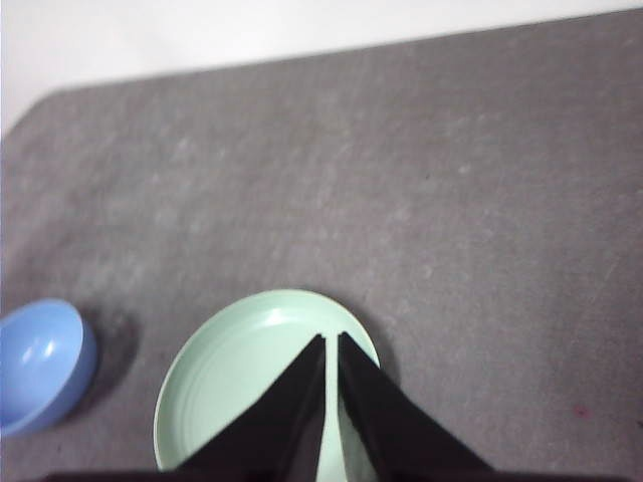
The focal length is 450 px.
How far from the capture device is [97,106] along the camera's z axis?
827 millimetres

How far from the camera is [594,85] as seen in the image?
0.528m

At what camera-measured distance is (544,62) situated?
57.6 cm

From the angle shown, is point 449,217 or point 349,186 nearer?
point 449,217

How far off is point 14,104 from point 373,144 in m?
0.866

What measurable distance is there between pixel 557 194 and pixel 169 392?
0.412 meters

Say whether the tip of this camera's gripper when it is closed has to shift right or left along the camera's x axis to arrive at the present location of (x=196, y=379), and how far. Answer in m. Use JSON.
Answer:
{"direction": "left", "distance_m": 0.124}

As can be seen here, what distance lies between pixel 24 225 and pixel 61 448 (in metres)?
0.374

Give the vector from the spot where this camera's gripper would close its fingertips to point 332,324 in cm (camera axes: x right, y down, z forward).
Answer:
(0.1, 5.0, 29.7)

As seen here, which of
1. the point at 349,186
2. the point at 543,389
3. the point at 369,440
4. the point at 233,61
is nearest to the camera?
the point at 369,440

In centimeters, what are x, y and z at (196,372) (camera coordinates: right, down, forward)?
(-12.3, 12.3, 42.0)

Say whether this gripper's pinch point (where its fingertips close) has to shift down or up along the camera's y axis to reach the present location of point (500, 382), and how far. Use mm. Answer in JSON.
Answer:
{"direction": "down", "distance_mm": 84}

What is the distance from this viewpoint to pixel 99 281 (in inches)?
21.71

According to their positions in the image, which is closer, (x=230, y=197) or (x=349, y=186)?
(x=349, y=186)

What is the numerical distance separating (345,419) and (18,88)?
1.134 meters

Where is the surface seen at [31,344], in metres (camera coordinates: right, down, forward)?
(-0.320, 0.113, 0.489)

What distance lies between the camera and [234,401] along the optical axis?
0.406 m

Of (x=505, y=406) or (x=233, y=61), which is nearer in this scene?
(x=505, y=406)

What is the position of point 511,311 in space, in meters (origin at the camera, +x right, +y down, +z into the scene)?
(0.158, 0.063, 0.393)

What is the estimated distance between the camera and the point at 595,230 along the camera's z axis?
418 mm

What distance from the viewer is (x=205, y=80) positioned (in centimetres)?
78.3

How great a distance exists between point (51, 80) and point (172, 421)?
0.820 metres

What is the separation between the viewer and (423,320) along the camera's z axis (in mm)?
410

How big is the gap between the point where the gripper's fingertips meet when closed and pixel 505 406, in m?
0.282

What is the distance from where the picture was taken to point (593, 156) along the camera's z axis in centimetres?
47.0

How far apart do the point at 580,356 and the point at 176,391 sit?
33.9 cm

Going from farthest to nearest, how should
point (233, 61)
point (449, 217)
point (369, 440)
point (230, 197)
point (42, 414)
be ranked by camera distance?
point (233, 61), point (230, 197), point (449, 217), point (42, 414), point (369, 440)
